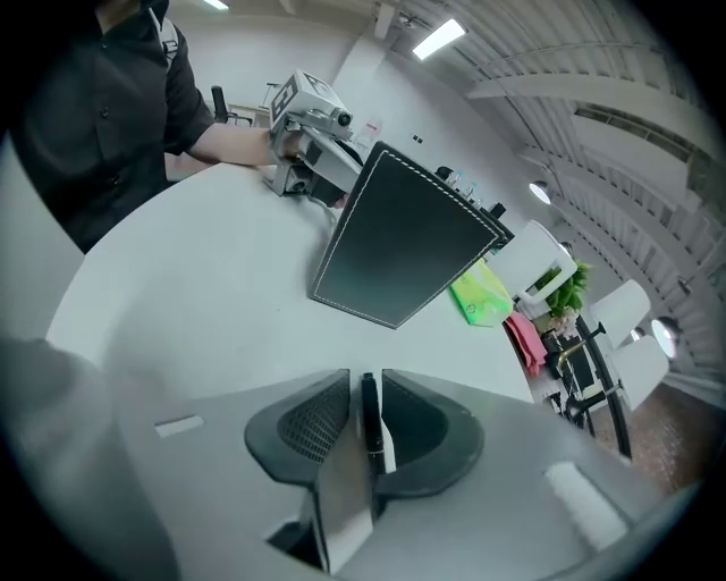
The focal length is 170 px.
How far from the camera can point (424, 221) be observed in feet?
0.290

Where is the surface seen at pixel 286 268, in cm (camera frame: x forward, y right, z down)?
(14.5, -7.0, -1.7)

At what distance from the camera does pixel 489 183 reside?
302.6 centimetres

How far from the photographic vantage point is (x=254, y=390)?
0.312 ft

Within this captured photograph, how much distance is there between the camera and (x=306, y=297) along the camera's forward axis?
0.446 ft

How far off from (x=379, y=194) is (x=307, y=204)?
194mm

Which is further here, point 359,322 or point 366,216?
point 359,322

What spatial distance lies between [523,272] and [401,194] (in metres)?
0.525

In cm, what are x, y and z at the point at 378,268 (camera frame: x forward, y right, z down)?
(11.2, 0.9, -1.2)

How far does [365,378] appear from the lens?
119mm

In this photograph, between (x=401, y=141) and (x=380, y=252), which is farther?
(x=401, y=141)

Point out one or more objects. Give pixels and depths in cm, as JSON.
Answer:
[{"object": "slim black pen", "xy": [369, 427], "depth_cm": 9.8}]

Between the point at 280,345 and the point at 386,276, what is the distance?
84 mm

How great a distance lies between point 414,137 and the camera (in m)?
2.614

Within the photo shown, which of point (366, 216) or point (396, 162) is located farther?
point (366, 216)

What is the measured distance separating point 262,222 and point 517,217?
220.18 inches

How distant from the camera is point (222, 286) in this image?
0.345ft

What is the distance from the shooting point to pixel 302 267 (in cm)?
15.5
